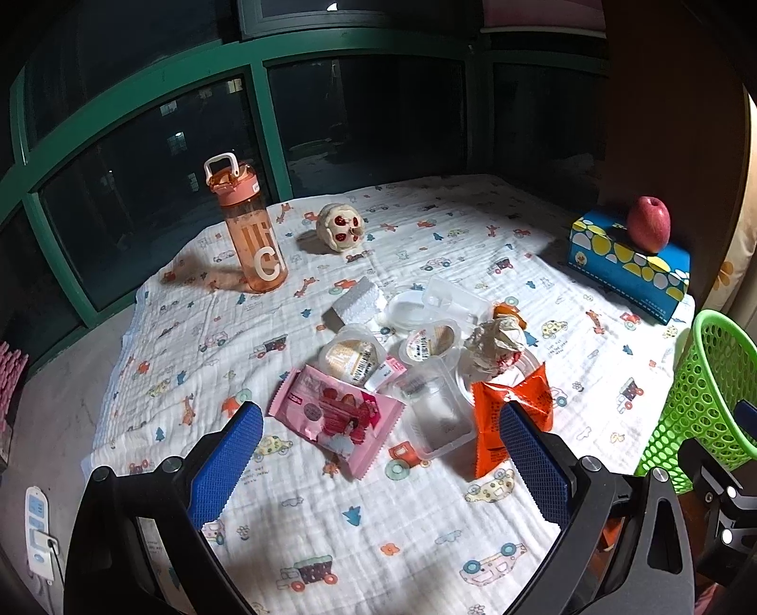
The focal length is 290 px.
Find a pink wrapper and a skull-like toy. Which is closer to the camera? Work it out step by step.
Pink wrapper: at (350, 421), depth ≈ 25.3 cm
Skull-like toy: at (340, 229), depth ≈ 48.6 cm
Comparison: 25.3 < 48.6
Closer: pink wrapper
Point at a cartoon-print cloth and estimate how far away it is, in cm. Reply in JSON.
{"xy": [416, 537], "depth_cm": 18.9}
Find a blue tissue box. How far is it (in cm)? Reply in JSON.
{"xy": [603, 252], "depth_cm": 34.4}
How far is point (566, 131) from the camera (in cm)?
51.0
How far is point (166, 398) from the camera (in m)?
0.315
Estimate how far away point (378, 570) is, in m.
0.170
